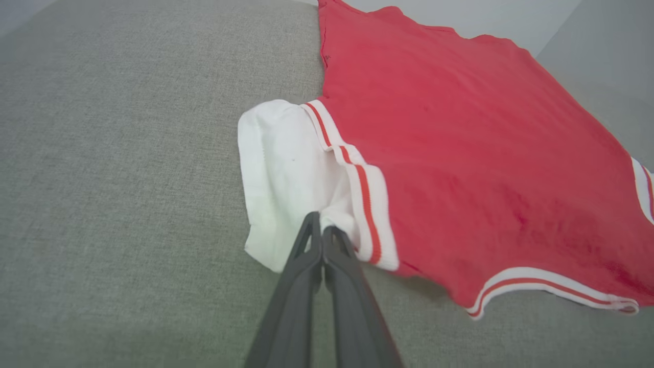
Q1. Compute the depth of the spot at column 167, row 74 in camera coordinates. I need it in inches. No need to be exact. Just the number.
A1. 8

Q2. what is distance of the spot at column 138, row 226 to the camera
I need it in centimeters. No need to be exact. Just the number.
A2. 16

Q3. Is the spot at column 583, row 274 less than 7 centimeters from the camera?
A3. No.

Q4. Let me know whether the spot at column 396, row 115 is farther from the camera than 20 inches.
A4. No.

